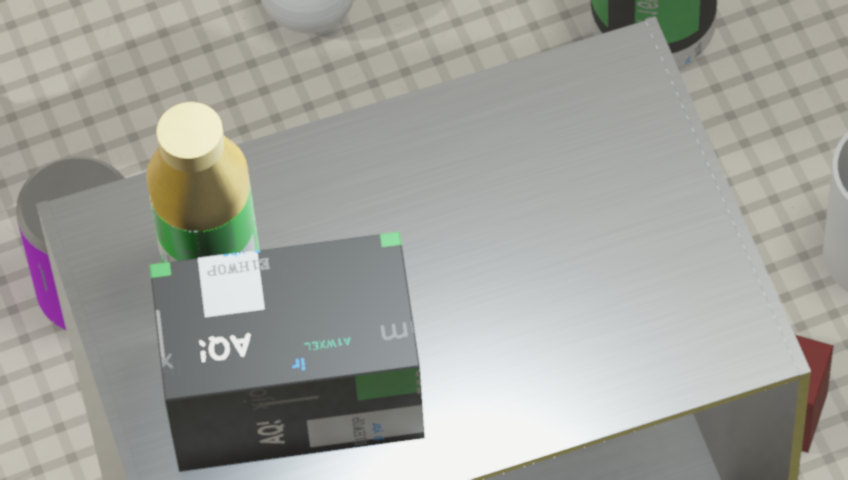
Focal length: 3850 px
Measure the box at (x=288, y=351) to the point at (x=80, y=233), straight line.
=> 0.17 meters
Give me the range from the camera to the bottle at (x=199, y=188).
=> 1.79 meters
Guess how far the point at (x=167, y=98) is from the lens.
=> 2.59 meters
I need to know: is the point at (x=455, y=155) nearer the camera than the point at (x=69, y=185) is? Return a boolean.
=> True
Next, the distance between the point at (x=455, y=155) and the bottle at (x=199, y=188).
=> 0.18 meters
